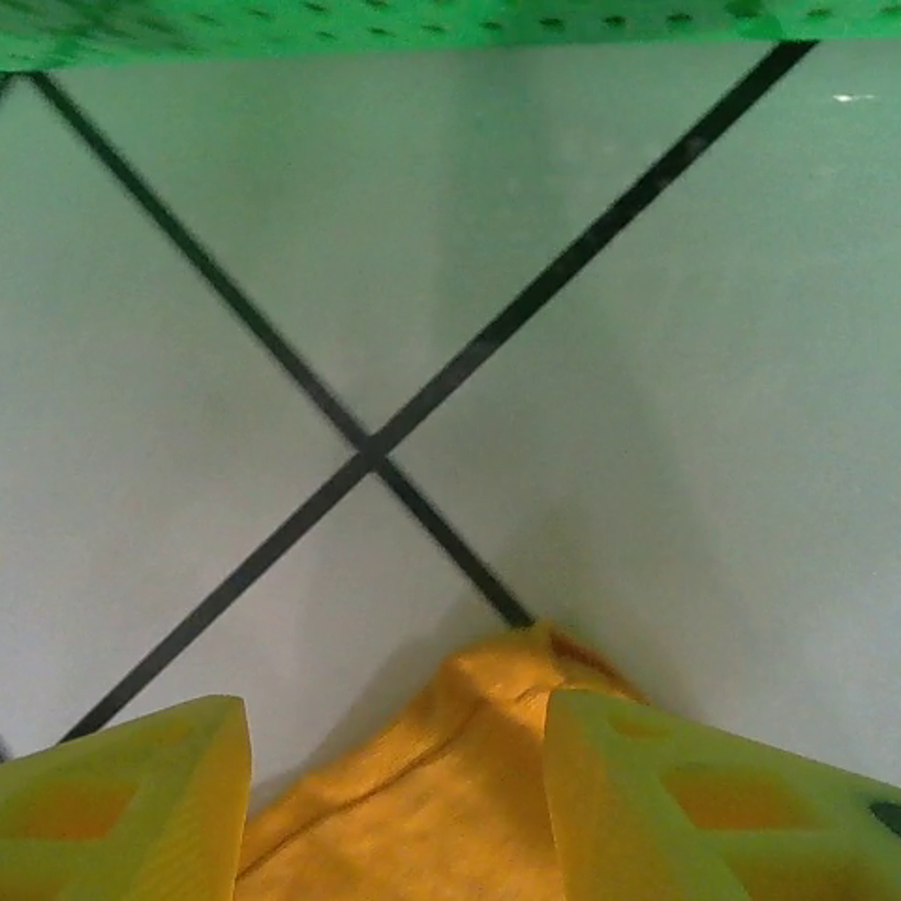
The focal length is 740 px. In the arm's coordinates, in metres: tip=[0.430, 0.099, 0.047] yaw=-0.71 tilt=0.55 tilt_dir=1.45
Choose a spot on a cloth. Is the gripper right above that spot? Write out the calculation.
Cloth: at (432, 815)
Spot straight below the gripper: (442, 679)
Offset right in the image ≈ -0.003 m
Offset up in the image ≈ -0.024 m
Image right, in the arm's axes = (cos(yaw), sin(yaw)) = (cos(-0.71), sin(-0.71)) = (0.758, -0.652)
Image up, in the arm's axes = (-sin(yaw), cos(yaw)) = (0.652, 0.758)
Move = offset right × image right + offset up × image up = -0.003 × (0.758, -0.652) + (-0.024) × (0.652, 0.758) = (-0.018, -0.016) m
Target = tip + move = (0.430, 0.099) + (-0.018, -0.016) = (0.412, 0.083) m
Distance to move = √((-0.018)² + (-0.016)²) = 0.024 m
Lined up (within 0.02 m)? 0.024 ≥ 0.02, so no
